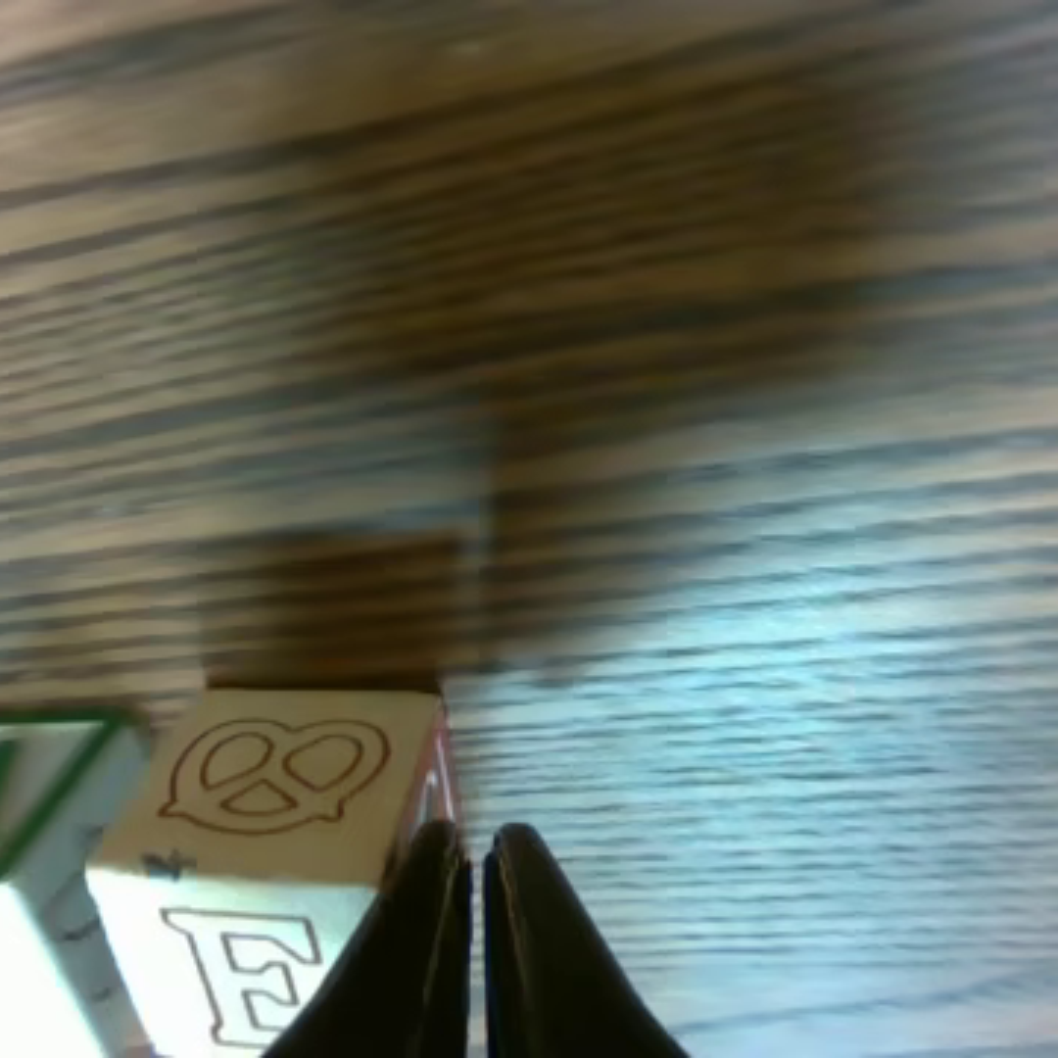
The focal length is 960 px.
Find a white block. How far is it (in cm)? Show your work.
Location: (298, 780)
Opposite edges: (136, 997), (374, 695)
Size in pixels = sqrt((374 - 136)^2 + (997 - 695)^2) = 385 px
Actual size ≈ 4.0 cm
Distance = focal length * actual size / size in pixels = 960 * 4.0 / 385 = 10.0 cm
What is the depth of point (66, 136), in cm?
8.9
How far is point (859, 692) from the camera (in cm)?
10.3
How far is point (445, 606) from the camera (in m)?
0.107
